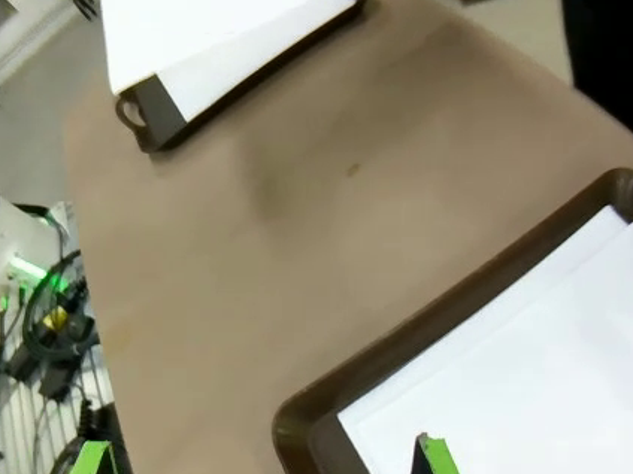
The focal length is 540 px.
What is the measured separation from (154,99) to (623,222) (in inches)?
27.11

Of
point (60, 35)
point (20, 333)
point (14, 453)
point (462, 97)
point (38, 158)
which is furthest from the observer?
point (60, 35)

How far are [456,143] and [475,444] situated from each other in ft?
0.96

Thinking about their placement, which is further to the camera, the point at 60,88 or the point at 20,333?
the point at 60,88

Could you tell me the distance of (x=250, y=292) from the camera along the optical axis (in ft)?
1.76

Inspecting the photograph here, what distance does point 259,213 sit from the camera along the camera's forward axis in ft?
1.94

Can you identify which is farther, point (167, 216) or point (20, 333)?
point (20, 333)

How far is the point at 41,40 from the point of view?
4372 mm

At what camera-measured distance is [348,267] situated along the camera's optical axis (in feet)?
1.65

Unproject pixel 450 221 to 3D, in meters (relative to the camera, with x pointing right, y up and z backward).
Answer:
(0.122, 0.015, -0.483)

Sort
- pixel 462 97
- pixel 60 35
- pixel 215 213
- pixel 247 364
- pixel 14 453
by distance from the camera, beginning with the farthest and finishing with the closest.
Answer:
pixel 60 35, pixel 14 453, pixel 215 213, pixel 462 97, pixel 247 364

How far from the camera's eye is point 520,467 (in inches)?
13.68

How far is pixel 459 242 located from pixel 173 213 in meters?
0.36

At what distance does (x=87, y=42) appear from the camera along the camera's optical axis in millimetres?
3850

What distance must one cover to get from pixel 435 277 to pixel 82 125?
2.381 ft

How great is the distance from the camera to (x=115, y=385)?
55.2cm

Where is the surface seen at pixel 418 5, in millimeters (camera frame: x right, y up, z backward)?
(142, 314, -677)

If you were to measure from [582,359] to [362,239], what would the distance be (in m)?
0.23

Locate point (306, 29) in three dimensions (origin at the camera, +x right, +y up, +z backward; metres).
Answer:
(-0.009, 0.297, -0.732)

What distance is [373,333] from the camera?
454 mm

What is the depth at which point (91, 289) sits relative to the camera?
0.65 m

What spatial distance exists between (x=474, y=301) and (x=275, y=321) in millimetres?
188

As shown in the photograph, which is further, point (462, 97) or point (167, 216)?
point (167, 216)
